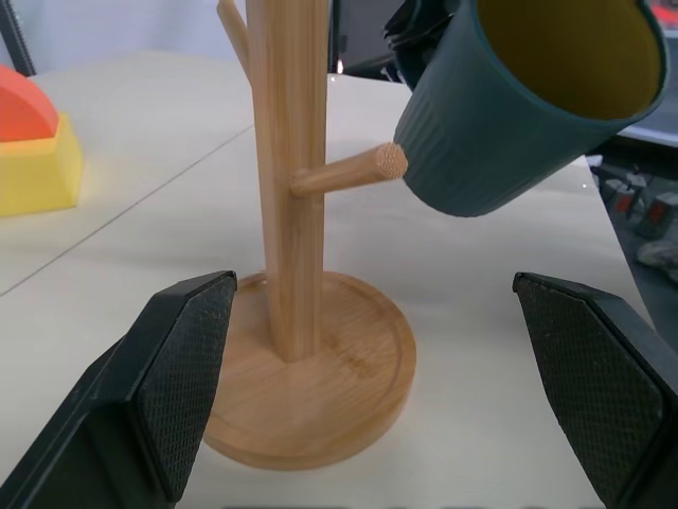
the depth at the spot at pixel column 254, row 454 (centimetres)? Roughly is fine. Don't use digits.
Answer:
Seventeen centimetres
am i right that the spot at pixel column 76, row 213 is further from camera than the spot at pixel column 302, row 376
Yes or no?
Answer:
Yes
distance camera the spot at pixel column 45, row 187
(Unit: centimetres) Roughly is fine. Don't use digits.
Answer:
Thirty-two centimetres
